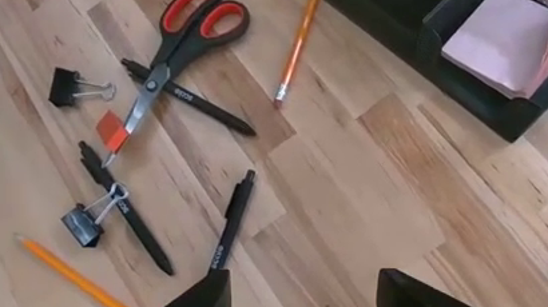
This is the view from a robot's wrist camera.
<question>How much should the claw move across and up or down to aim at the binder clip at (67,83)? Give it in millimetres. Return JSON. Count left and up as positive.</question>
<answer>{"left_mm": 189, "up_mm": 28}</answer>
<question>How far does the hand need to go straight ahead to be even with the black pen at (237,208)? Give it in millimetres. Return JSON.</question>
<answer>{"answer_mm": 219}</answer>
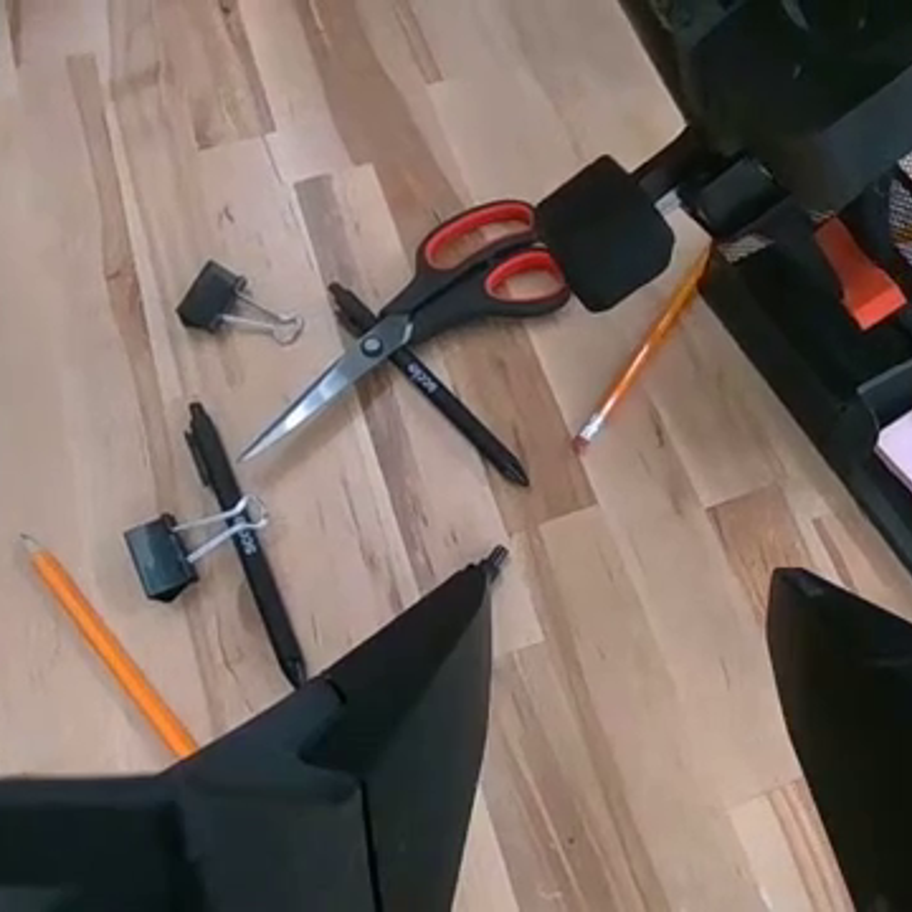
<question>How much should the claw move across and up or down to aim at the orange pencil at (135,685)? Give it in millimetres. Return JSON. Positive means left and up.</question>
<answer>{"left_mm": 182, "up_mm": -143}</answer>
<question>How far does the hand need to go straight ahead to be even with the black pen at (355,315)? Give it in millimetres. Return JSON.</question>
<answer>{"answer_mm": 299}</answer>
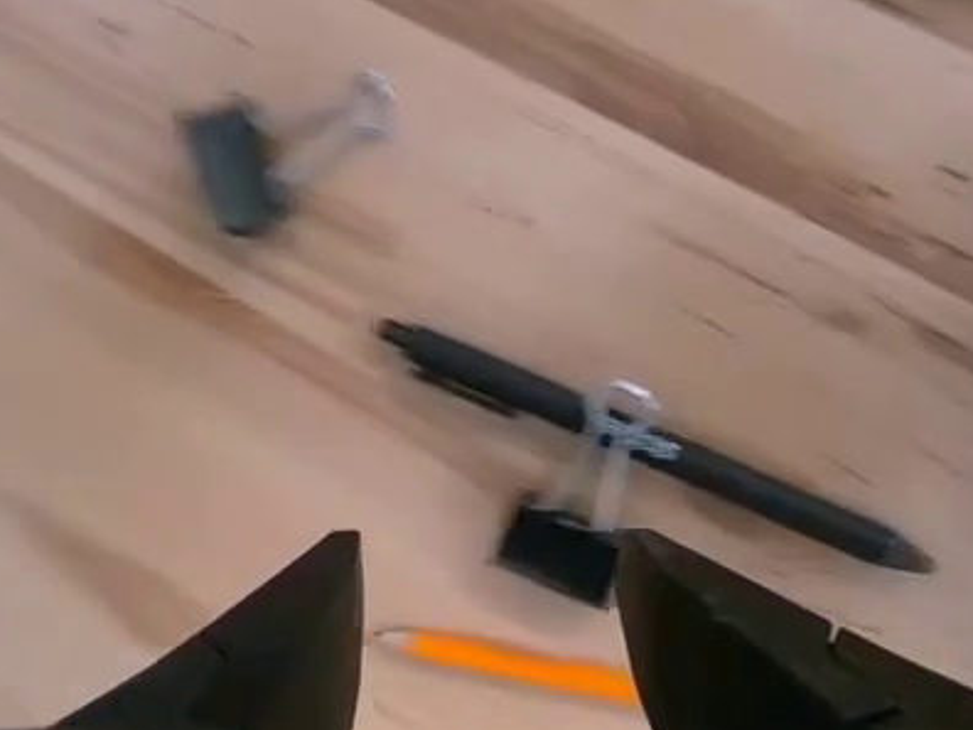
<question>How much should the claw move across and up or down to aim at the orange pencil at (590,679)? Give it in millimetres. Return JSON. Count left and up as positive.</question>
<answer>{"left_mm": -33, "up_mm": -84}</answer>
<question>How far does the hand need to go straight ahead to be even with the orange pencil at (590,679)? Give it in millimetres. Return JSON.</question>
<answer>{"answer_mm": 81}</answer>
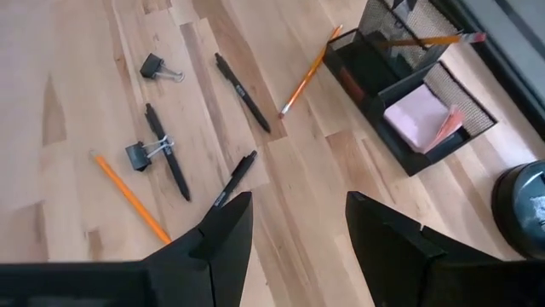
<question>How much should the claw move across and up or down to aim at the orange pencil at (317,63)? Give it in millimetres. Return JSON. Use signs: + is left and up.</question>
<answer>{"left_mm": -44, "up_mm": 39}</answer>
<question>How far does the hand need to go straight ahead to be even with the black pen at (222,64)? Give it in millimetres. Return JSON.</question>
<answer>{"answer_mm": 308}</answer>
